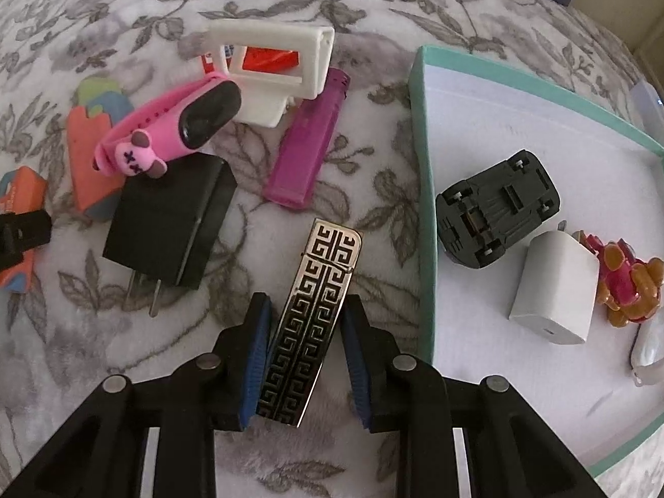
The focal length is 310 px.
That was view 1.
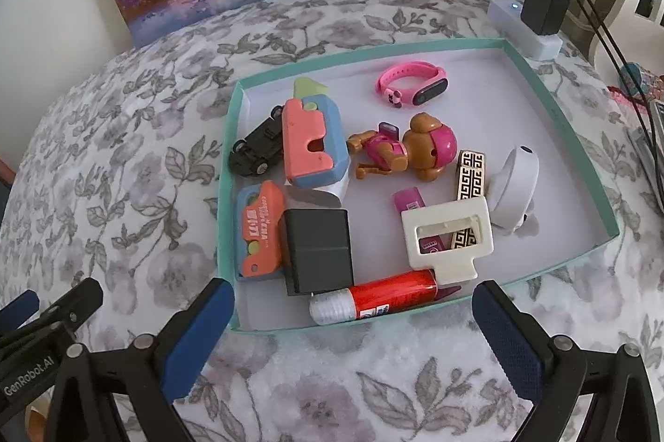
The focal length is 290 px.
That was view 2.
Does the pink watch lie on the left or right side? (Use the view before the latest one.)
left
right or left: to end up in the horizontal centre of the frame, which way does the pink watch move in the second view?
left
